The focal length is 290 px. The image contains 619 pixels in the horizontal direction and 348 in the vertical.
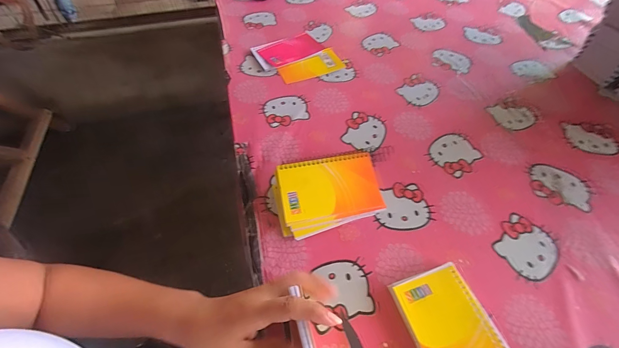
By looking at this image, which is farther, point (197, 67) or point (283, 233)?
point (197, 67)

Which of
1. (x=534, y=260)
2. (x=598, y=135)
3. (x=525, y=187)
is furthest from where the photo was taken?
(x=598, y=135)

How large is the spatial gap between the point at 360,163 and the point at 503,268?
0.728 ft

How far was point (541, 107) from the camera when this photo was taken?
1.750 feet

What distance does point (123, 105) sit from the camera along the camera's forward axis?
5.553 ft

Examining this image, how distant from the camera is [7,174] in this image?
1.243 meters

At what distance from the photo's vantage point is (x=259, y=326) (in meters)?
0.256

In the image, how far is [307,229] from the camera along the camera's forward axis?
37.3 cm

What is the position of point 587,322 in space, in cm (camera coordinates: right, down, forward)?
(31.9, 17.0, 33.0)

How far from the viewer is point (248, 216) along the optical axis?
397mm

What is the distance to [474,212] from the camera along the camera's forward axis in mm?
407

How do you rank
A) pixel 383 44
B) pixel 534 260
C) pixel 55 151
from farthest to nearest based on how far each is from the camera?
pixel 55 151 → pixel 383 44 → pixel 534 260

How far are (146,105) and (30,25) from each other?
58.0cm

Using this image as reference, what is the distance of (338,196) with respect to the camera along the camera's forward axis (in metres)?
0.382

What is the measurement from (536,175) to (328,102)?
1.161 feet

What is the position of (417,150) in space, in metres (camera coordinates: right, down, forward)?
(0.177, -0.038, 0.472)

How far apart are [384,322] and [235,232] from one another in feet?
3.658

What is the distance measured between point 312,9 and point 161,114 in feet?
4.134

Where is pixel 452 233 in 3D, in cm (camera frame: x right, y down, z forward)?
(19.2, 8.0, 38.9)

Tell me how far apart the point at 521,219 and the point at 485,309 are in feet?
0.487

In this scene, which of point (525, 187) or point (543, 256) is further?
point (525, 187)

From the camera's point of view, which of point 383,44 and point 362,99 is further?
point 383,44

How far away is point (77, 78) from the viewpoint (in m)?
1.459
